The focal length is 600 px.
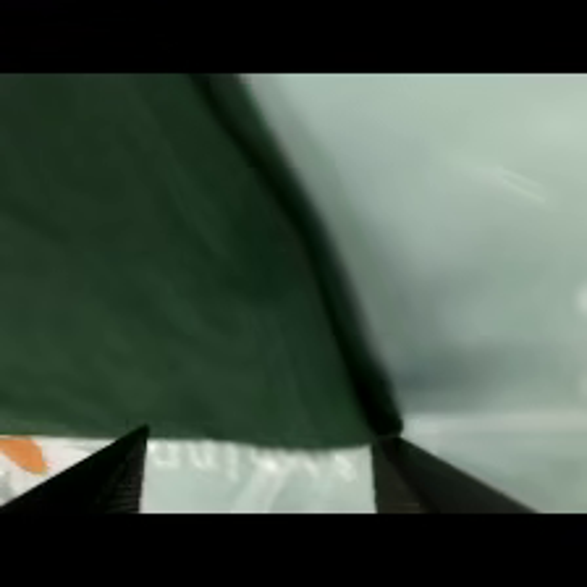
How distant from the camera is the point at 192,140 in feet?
0.523

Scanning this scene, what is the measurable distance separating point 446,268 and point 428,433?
0.060 meters

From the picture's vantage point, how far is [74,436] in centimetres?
29.0

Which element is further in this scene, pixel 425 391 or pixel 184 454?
pixel 184 454

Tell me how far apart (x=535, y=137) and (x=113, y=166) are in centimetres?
11.3

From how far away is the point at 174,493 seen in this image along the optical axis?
28.0cm

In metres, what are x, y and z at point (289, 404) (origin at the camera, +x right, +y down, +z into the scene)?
(0.012, 0.027, 0.205)

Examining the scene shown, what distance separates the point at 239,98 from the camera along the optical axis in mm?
147

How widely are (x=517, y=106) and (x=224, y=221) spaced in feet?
0.264

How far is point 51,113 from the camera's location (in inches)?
6.92

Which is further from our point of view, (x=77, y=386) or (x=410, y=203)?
(x=77, y=386)

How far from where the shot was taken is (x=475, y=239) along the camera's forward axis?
0.141m

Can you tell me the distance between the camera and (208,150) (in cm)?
15.9

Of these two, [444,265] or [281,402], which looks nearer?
[444,265]

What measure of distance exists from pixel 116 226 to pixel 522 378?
5.01 inches

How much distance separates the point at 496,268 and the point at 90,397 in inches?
7.09

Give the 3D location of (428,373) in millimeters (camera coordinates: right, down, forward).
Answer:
(49, 13, 171)

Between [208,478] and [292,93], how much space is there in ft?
0.560

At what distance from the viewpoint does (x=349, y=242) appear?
157 mm

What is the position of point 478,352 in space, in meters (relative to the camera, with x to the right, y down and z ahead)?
(0.059, 0.007, 0.159)

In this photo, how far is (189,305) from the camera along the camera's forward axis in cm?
19.7
